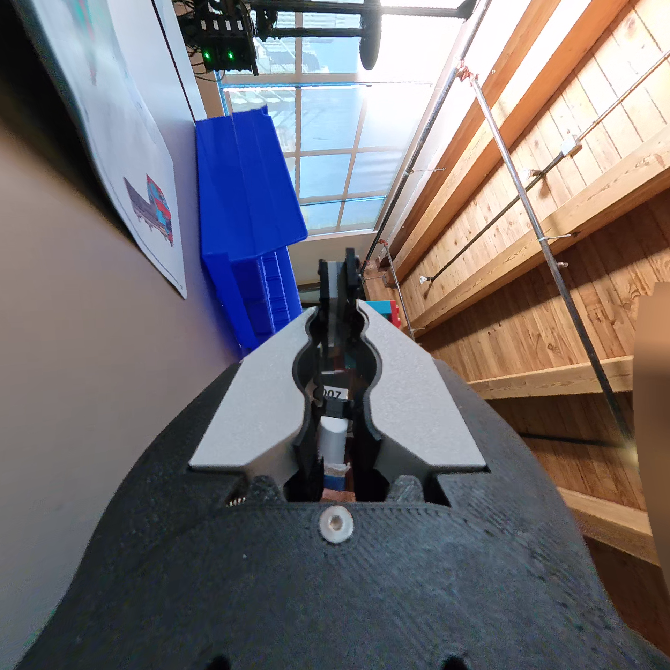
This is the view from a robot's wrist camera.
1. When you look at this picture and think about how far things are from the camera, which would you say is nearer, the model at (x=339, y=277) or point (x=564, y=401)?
The model at (x=339, y=277).
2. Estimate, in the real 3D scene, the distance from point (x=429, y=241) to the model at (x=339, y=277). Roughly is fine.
Approx. 15 ft.
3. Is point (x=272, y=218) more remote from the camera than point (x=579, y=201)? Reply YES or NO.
NO.
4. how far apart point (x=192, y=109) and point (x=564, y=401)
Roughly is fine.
Approx. 12 ft.
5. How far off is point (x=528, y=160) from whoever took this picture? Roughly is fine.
Approx. 9 ft.
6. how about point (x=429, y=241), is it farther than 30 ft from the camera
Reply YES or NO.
NO.
